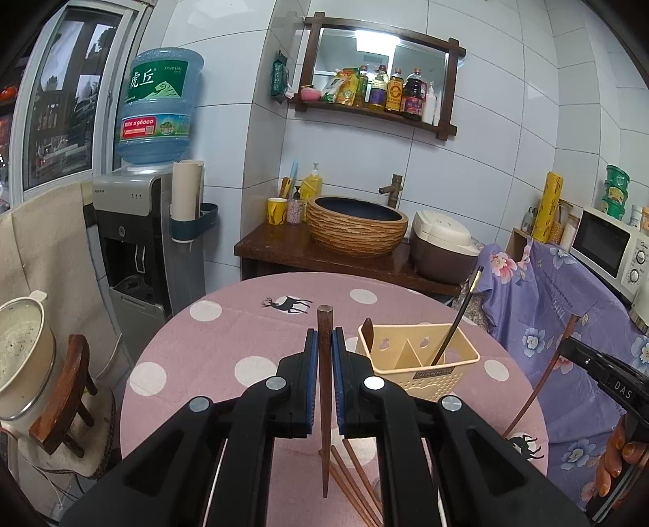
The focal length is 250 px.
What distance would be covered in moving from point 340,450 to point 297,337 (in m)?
0.24

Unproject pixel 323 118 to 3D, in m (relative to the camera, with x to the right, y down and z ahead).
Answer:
(-0.009, -0.707, 0.987)

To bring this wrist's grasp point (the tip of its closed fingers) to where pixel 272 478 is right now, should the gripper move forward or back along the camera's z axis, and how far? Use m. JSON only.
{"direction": "forward", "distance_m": 0.086}

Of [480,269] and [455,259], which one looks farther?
[455,259]

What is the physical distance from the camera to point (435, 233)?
699 mm

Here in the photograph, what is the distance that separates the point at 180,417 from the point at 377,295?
2.026ft

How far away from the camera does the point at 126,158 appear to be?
521 millimetres

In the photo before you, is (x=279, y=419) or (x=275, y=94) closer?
(x=279, y=419)

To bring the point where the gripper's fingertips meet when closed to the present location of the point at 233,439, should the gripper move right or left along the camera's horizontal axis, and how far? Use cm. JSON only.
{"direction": "left", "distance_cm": 2.3}

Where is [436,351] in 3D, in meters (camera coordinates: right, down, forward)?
(0.152, 0.109, 0.304)

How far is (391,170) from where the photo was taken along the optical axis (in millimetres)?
1060

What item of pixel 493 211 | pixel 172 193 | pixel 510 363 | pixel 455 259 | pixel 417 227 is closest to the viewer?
pixel 510 363

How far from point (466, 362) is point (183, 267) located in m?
0.85

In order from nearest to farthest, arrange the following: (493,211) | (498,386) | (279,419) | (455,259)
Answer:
(279,419) < (498,386) < (455,259) < (493,211)

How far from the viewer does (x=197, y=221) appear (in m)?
0.65

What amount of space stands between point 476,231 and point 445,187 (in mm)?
302

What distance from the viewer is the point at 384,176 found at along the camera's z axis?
1078 millimetres

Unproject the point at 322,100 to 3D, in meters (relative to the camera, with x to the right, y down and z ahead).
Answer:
(-0.010, -0.733, 0.880)

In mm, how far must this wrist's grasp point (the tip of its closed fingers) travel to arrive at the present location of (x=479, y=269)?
261

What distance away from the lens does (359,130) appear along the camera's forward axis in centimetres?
99.6

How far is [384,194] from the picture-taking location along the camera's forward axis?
110.4 centimetres

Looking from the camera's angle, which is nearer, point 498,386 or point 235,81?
point 498,386

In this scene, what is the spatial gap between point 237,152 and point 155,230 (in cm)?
36.6

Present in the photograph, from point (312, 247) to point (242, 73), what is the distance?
67.2cm

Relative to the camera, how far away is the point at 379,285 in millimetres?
691

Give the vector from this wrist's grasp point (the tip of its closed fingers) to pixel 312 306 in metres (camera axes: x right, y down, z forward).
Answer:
(-0.028, 0.044, 0.429)

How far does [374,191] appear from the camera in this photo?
1115 millimetres
